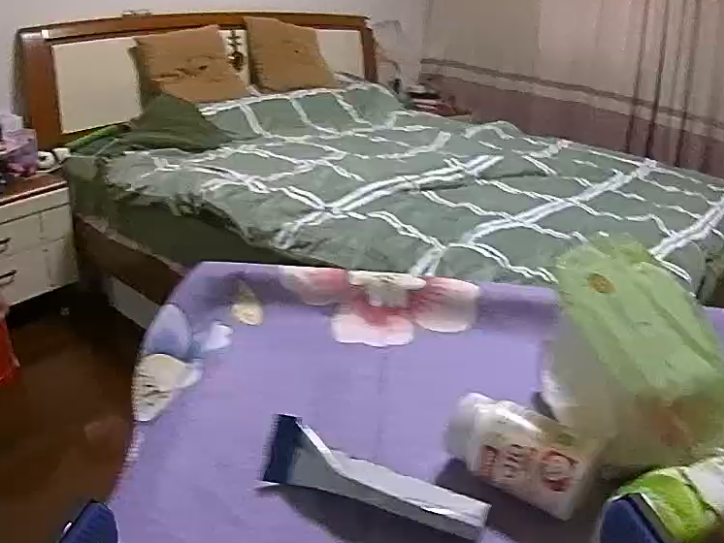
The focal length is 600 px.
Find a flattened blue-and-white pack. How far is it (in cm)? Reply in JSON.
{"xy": [372, 478], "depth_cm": 29.9}
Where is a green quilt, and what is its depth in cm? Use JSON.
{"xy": [406, 178], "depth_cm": 146.9}
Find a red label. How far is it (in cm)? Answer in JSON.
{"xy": [526, 449], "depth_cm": 29.4}
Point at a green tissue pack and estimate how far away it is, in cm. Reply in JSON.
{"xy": [637, 341], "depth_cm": 28.8}
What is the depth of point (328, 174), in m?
1.50
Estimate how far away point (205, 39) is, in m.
2.16
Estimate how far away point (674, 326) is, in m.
0.30
